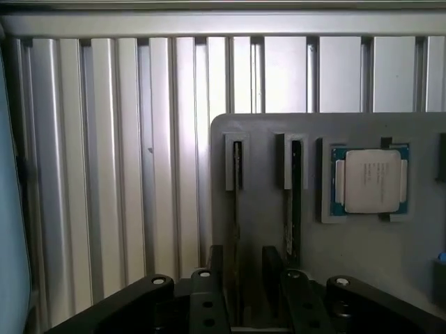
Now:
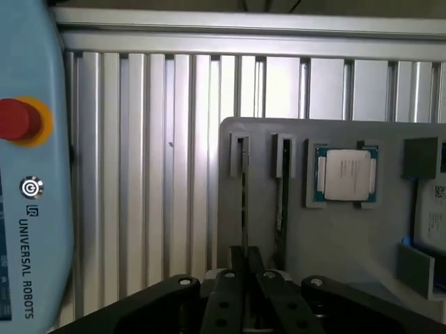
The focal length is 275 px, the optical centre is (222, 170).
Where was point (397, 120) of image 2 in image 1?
[428, 110]
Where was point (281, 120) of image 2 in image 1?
[287, 116]
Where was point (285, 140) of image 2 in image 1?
[294, 142]
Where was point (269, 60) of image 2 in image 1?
[267, 41]
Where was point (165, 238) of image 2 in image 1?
[148, 267]
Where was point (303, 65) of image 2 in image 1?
[309, 45]
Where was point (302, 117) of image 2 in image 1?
[310, 110]
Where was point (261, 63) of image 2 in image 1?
[258, 45]
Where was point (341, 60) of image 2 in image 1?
[358, 38]
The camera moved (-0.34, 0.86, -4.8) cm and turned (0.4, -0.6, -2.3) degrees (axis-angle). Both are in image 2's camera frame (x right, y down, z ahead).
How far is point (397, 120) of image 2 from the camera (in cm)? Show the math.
Match in image 1: (428, 110)
Lens distortion: small
Without the rotation = (428, 110) rotated by (-0.4, 0.6, 2.3) degrees = (434, 120)
Disparity in x = 434 - 397 = 37 px
Pixels from centre = 434 - 222 = 212 px
Depth = (focal length * move right - pixels from centre * move ahead) / disparity = (275 * (-0.34) - 212 * (-4.8)) / 37 = (-93.5 - (-1017.6)) / 37 = 924.1 / 37 = 25.0 cm
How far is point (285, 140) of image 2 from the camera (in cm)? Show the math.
Match in image 1: (294, 142)
Lens distortion: small
Without the rotation = (294, 142) rotated by (-0.4, 0.6, 2.3) degrees = (298, 147)
Disparity in x = 298 - 285 = 13 px
Pixels from centre = 298 - 222 = 76 px
Depth = (focal length * move right - pixels from centre * move ahead) / disparity = (275 * (-0.34) - 76 * (-4.8)) / 13 = (-93.5 - (-364.8)) / 13 = 271.3 / 13 = 20.9 cm
